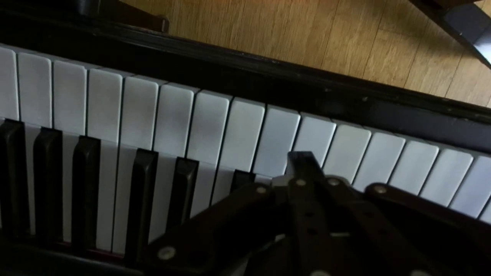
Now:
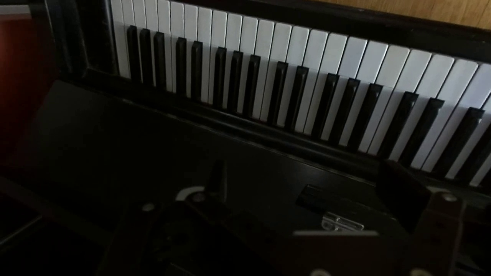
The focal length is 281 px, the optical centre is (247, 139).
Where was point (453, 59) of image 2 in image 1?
[436, 148]
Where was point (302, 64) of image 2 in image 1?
[185, 154]
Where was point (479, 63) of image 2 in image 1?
[471, 155]
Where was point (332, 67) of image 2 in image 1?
[240, 159]
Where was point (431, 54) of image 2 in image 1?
[403, 140]
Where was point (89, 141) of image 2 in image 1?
out of view
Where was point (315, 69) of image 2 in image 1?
[210, 164]
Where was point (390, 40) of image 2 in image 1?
[332, 113]
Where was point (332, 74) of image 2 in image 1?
[242, 172]
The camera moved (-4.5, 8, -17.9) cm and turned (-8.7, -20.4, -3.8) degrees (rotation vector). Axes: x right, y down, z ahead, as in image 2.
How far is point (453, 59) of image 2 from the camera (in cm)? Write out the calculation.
In image 1: (436, 148)
Lens distortion: small
Without the rotation = (436, 148) rotated by (8.7, 20.4, 3.8) degrees = (640, 122)
Disparity in x = 640 - 453 = 187 px
Pixels from centre = 640 - 247 = 393 px
Depth = (focal length * move right - pixels from centre * move ahead) / disparity = (281 * (-4.5) - 393 * (-17.9)) / 187 = (-1264.5 - (-7034.7)) / 187 = 5770.2 / 187 = 30.9 cm
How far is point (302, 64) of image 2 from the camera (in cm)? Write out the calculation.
In image 1: (185, 154)
Lens distortion: small
Without the rotation = (185, 154) rotated by (8.7, 20.4, 3.8) degrees = (287, 110)
Disparity in y = 110 - 64 = 46 px
Pixels from centre = 110 - 139 = -29 px
Depth = (focal length * move down - pixels from centre * move ahead) / disparity = (281 * 8 - (-29) * (-17.9)) / 46 = (2248 - 519.1) / 46 = 1728.9 / 46 = 37.6 cm
